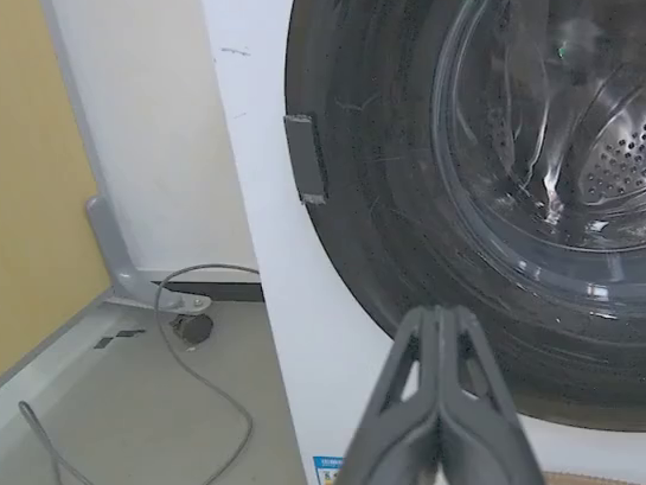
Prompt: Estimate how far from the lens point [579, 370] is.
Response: 42.2 centimetres

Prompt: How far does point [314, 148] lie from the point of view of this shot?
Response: 40.6 centimetres

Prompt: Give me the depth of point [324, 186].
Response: 41.9 centimetres

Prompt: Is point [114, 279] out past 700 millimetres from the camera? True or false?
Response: true

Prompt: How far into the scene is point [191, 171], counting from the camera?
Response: 110.5 centimetres

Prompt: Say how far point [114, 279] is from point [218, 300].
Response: 18.8 centimetres

